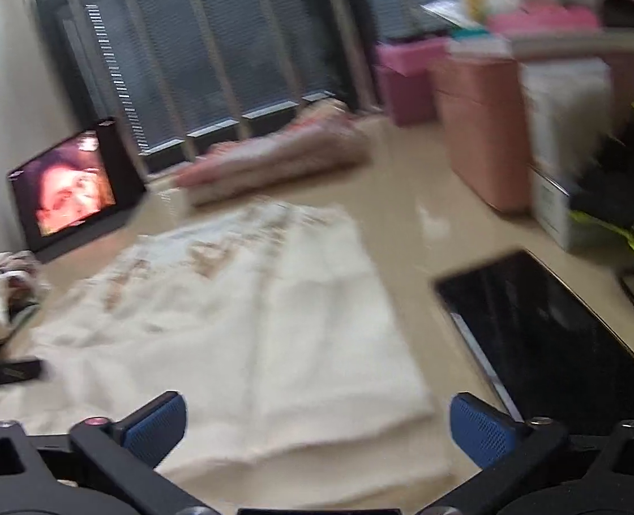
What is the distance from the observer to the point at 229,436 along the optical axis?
8.26 inches

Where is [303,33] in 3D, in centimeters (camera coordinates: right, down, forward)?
(-2.9, -48.4, 81.6)

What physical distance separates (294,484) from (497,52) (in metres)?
0.318

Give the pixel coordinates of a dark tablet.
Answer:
(551, 336)

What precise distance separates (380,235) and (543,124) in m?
0.171

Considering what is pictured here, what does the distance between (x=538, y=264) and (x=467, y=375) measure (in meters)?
0.099

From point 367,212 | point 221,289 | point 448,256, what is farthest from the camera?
point 367,212

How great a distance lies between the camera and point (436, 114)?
2.181ft

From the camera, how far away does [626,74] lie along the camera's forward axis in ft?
0.749

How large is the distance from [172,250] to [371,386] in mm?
332

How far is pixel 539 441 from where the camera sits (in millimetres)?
70

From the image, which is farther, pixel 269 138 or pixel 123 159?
pixel 123 159

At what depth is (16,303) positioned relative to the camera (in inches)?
17.98

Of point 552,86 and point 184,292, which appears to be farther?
point 184,292

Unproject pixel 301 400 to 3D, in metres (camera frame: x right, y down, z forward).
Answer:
(-0.009, 0.078, 0.221)

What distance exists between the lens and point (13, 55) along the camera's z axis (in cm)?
76.5

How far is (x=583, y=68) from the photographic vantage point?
22.7 cm

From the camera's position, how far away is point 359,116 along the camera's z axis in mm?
818
